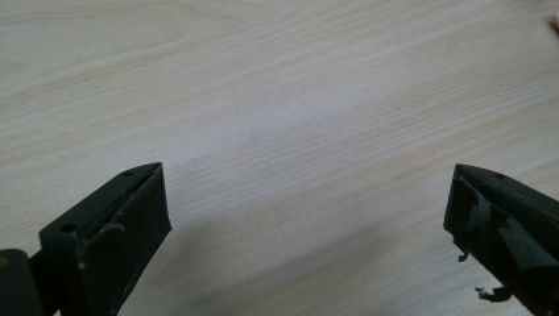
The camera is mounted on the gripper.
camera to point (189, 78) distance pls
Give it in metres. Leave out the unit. 0.136
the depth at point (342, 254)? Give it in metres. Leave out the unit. 0.111
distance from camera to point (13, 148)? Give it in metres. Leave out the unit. 0.118
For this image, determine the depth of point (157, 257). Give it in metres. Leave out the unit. 0.106
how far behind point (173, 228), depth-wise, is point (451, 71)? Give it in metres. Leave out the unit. 0.038
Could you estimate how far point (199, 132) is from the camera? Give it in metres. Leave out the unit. 0.126
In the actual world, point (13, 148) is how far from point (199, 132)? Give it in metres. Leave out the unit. 0.076
